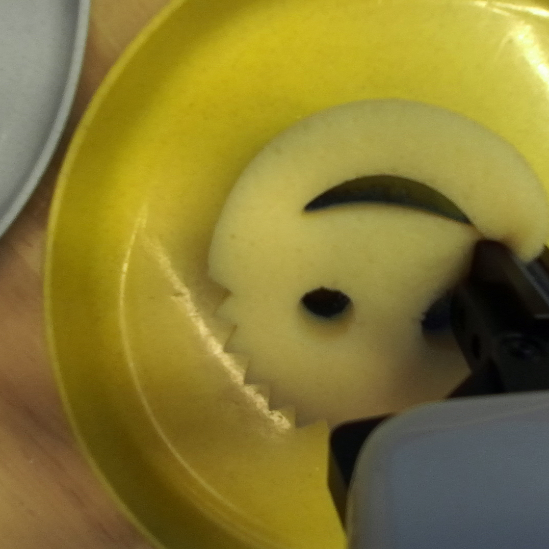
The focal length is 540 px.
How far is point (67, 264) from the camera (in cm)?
16.9
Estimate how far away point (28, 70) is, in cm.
17.0
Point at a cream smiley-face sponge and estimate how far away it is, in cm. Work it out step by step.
Pixel: (337, 272)
Endpoints: (273, 406), (451, 111)
Size in the image = √((451 - 273)² + (406 - 111)²) = 345 px
Actual size ≈ 10.2 cm
Depth = focal length × actual size / size in the image = 540 × 10.2 / 345 = 16.0 cm
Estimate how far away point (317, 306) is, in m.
0.165
